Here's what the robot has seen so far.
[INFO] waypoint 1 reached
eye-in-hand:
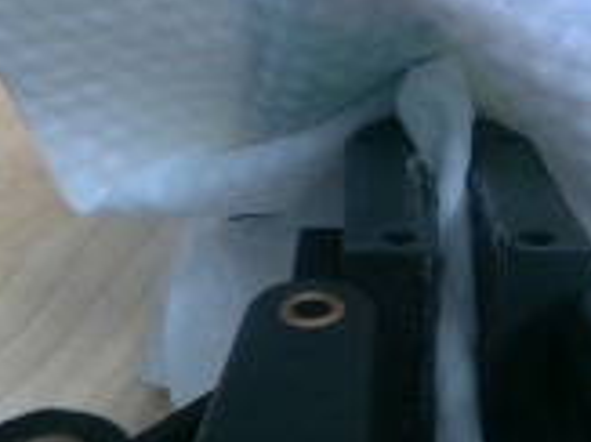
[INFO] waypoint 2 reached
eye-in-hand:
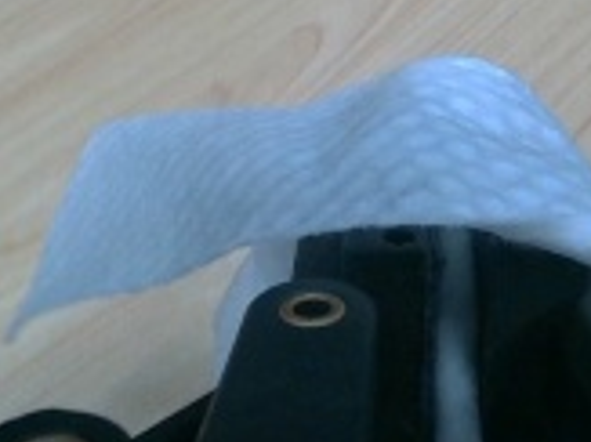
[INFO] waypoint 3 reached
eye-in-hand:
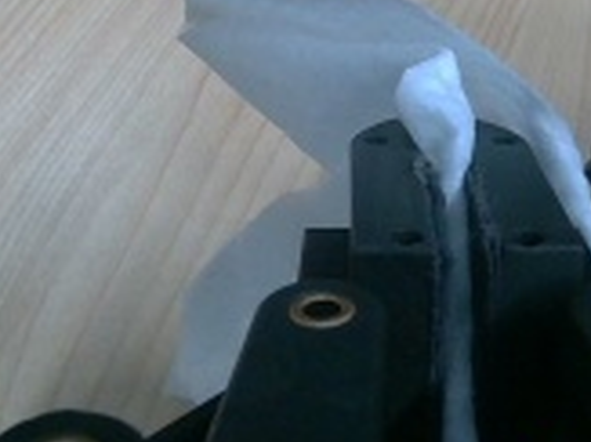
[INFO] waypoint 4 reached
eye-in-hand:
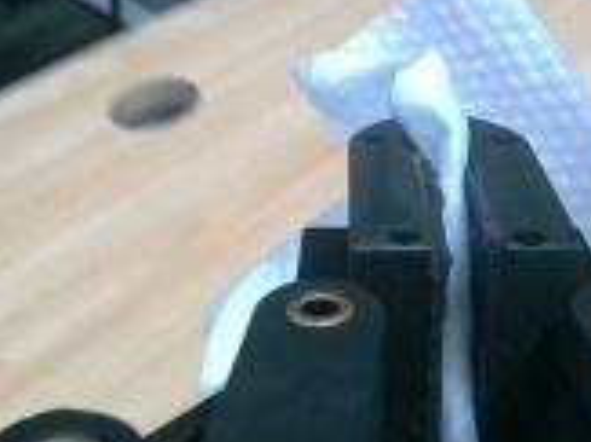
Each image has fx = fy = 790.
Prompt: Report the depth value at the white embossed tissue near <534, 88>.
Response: 13.2 cm

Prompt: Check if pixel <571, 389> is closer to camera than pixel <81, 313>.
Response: yes

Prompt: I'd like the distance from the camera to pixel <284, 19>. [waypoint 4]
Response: 48.8 cm

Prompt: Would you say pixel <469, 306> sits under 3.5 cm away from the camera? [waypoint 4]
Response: no

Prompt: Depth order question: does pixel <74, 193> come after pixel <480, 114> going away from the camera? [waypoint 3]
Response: yes

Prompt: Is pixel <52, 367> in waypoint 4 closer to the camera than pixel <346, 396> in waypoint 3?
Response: no

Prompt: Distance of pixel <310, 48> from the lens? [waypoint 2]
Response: 26.9 cm

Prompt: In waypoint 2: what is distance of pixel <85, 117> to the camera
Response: 25.3 cm

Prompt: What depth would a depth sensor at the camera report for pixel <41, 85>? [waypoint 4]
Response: 47.1 cm

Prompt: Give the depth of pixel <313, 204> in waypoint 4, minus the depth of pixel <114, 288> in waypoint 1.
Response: 17.7 cm

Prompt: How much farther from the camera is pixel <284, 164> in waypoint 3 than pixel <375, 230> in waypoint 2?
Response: 14.1 cm

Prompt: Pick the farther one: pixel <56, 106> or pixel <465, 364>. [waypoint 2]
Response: pixel <56, 106>

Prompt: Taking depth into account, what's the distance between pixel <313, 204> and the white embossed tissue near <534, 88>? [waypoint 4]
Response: 22.5 cm

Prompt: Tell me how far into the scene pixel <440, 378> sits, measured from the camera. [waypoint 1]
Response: 8.4 cm

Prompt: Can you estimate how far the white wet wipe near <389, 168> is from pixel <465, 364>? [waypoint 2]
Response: 2.3 cm

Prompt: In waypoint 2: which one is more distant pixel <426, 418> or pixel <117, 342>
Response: pixel <117, 342>

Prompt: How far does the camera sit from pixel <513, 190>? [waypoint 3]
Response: 8.6 cm

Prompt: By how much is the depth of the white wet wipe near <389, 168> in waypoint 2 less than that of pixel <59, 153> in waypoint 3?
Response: 12.9 cm

